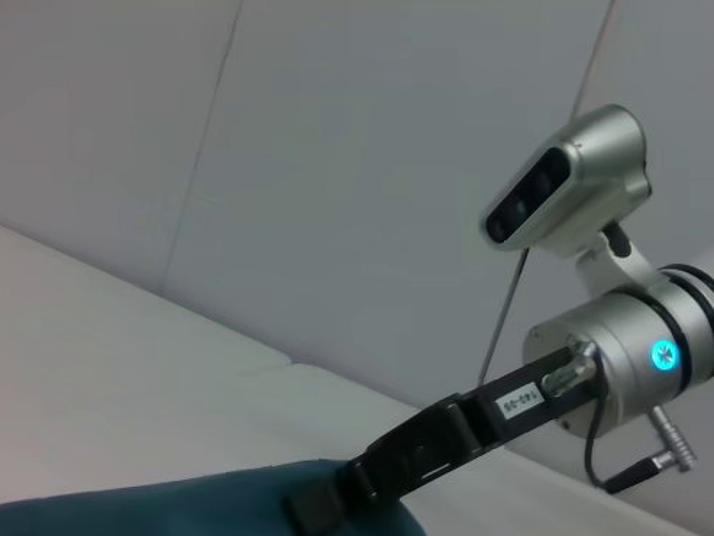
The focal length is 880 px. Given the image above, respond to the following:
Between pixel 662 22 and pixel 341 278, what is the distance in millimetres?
390

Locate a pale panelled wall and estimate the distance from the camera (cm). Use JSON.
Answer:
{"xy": [147, 134], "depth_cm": 101.7}

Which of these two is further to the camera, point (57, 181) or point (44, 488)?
point (57, 181)

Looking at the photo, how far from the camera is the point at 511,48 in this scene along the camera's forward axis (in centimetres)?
86.3

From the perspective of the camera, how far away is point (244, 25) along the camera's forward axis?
3.175ft

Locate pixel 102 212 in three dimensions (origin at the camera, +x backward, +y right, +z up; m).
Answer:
(-1.044, -0.305, 0.067)

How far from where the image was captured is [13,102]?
3.554 ft

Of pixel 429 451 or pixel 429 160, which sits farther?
pixel 429 160

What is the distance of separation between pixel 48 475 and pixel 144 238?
54.9 centimetres

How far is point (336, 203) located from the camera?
933 mm

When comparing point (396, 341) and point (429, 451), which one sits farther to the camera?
point (396, 341)

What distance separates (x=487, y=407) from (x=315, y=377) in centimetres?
46.0

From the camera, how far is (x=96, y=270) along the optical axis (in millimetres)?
1030

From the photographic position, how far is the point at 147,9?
1012 mm

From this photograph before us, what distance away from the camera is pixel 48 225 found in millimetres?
1072

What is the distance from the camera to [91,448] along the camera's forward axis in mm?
556

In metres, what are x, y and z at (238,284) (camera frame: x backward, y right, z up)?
(-0.979, -0.133, -0.019)

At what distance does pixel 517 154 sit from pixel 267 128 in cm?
27.4
